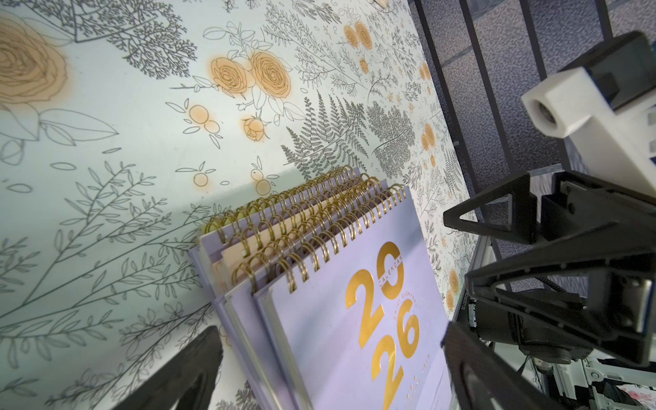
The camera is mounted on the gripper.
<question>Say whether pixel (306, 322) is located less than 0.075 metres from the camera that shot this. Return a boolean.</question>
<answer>False</answer>
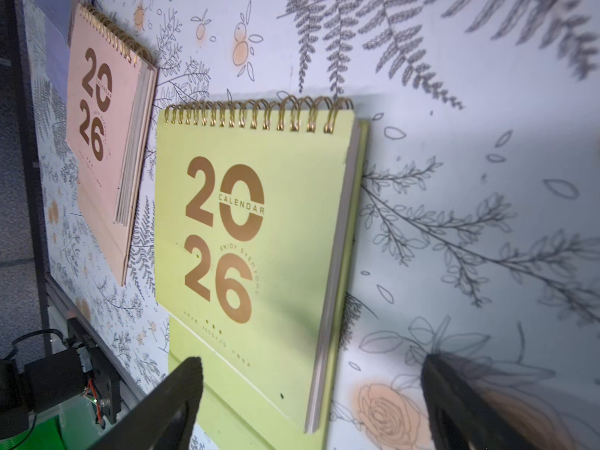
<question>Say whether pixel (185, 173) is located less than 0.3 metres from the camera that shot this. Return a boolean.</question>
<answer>True</answer>
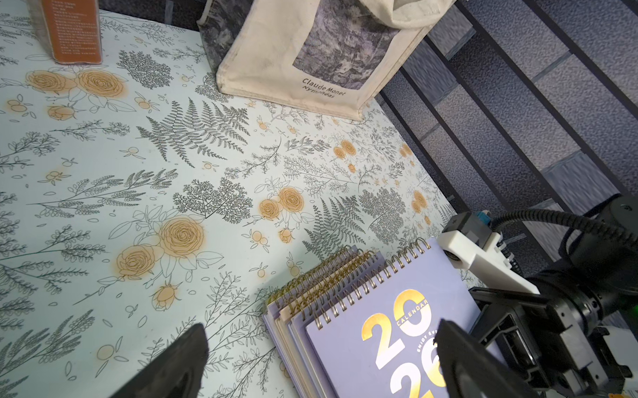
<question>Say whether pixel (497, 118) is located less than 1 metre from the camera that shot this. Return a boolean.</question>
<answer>True</answer>
